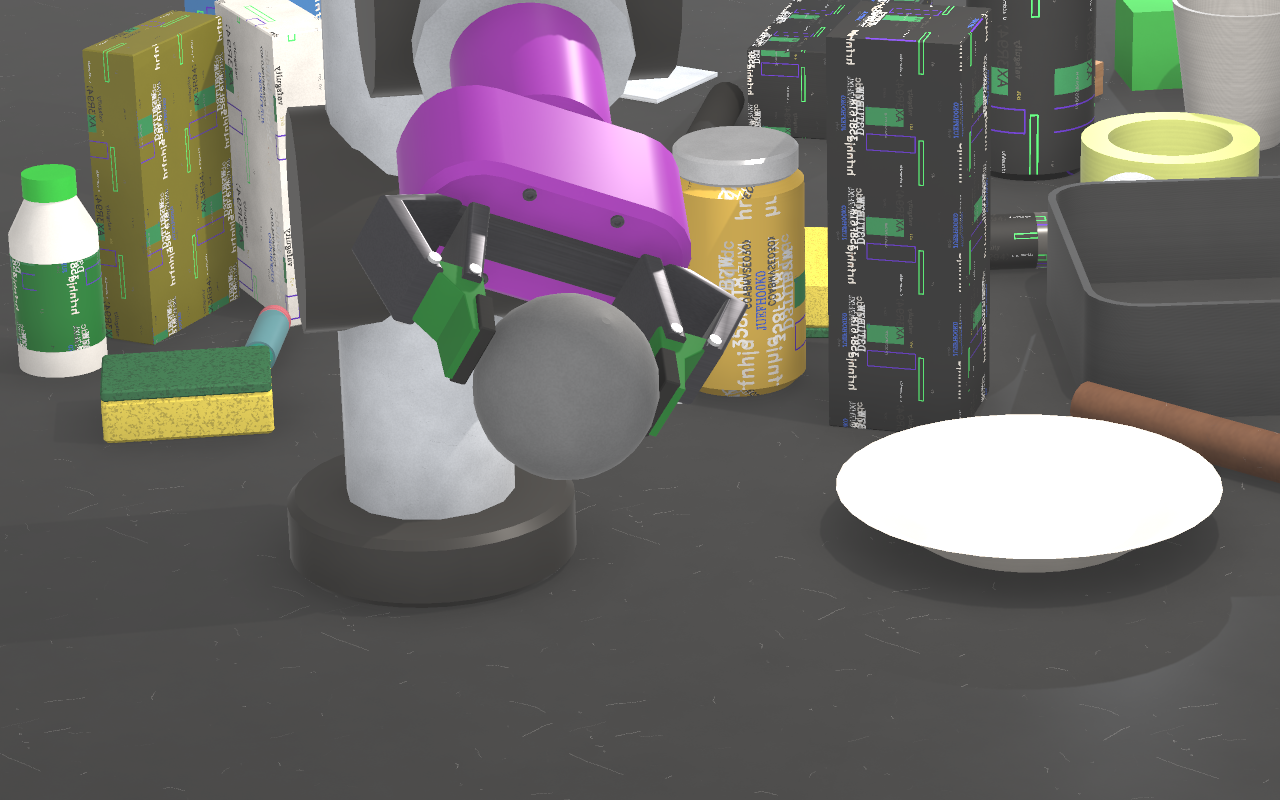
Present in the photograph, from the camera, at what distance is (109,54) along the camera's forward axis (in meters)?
2.171

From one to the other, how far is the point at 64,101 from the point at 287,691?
3.280 ft

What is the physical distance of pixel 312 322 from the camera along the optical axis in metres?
1.841

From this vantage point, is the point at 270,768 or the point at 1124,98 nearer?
the point at 270,768

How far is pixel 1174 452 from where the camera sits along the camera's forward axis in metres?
1.974

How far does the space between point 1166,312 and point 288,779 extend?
0.597m

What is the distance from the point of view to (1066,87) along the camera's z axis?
2.448 metres

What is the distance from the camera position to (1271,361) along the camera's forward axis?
2.067m

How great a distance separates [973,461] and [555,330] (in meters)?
0.728

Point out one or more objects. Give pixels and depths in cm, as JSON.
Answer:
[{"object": "marker", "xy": [270, 330], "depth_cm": 219.1}]

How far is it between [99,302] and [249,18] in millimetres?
186

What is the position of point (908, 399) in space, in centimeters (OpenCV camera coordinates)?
(14.2, 0.0, 206.0)

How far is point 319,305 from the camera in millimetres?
1829

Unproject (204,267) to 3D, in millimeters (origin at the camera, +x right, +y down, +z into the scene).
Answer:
(-252, -77, 2260)

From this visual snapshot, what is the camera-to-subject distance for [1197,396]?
81.62 inches

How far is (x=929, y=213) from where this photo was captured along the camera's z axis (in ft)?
6.627

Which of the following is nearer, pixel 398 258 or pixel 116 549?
pixel 398 258

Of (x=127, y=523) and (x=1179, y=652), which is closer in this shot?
(x=1179, y=652)
